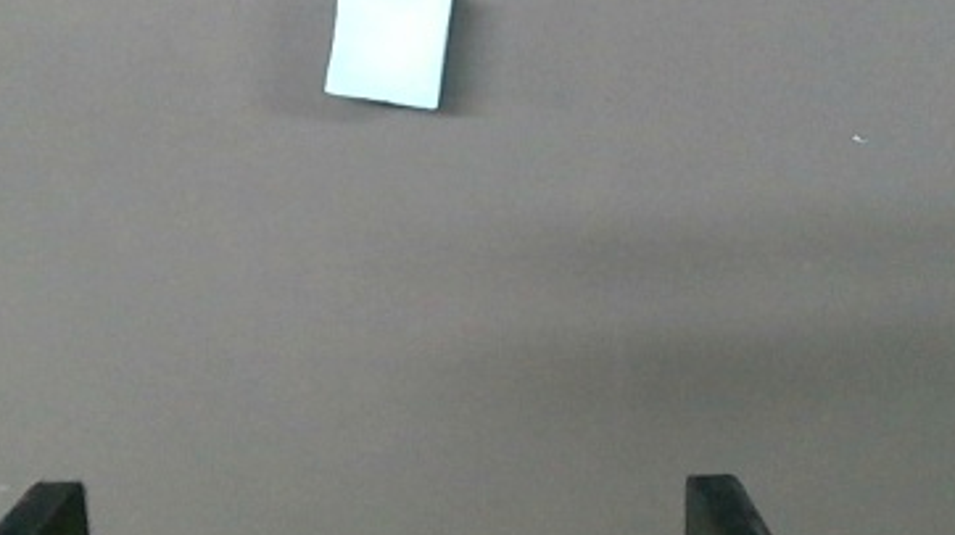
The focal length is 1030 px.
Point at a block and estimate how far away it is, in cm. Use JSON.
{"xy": [391, 22], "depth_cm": 52.9}
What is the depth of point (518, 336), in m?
0.600
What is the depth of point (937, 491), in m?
0.614
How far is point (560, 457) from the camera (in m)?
0.613
